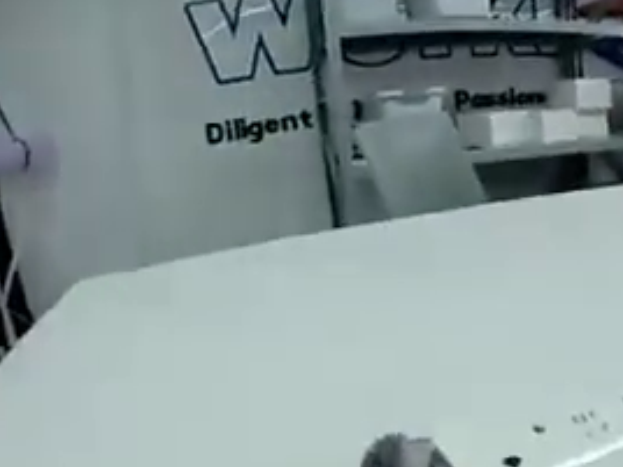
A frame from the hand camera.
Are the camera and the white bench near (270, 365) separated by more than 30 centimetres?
Yes.
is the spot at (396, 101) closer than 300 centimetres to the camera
Yes.
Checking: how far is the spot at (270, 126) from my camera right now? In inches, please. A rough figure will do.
91 inches.
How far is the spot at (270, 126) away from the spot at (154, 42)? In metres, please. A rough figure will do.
0.74 metres.
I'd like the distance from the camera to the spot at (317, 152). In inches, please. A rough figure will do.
92 inches.
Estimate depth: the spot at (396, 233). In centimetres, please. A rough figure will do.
78 centimetres.
